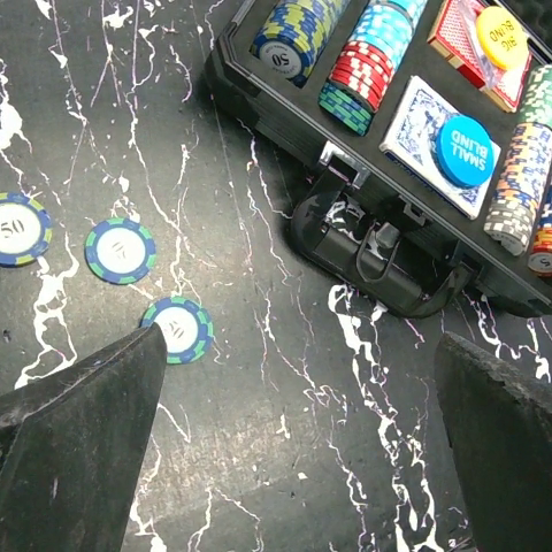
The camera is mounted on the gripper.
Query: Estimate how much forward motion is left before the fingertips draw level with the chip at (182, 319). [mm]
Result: 93
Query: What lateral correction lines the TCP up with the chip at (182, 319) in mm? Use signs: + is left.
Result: +71
